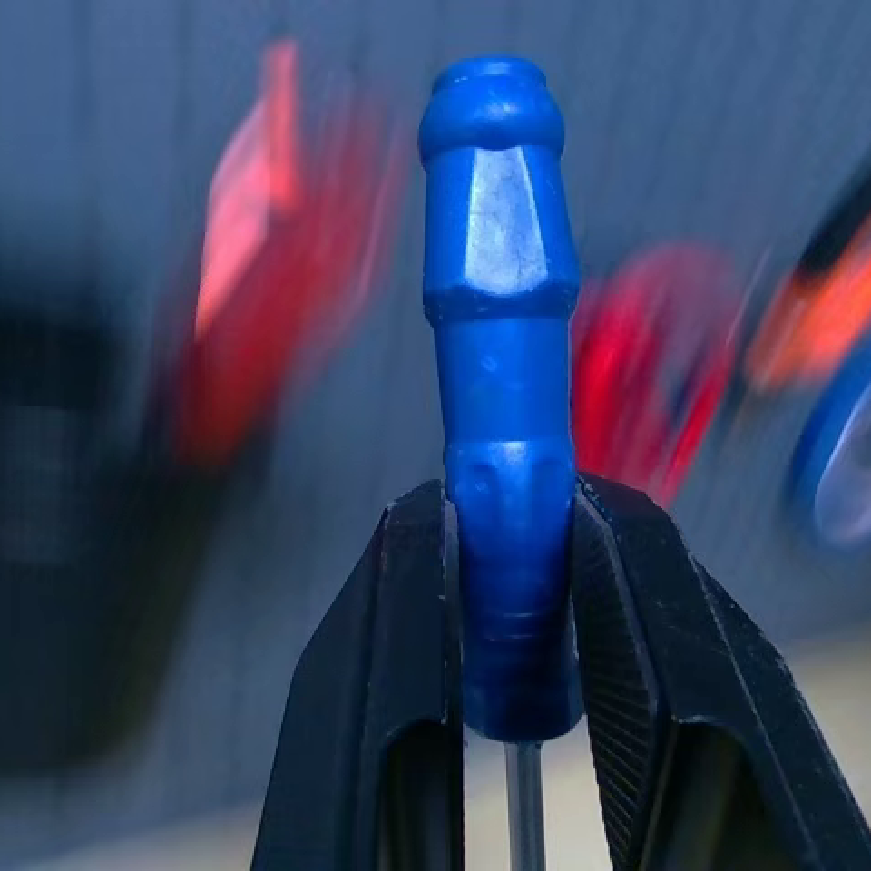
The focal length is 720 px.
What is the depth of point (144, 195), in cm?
22.3
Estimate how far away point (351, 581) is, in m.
0.078
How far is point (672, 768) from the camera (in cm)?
6.1
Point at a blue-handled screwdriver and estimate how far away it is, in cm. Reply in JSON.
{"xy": [496, 401], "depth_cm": 9.3}
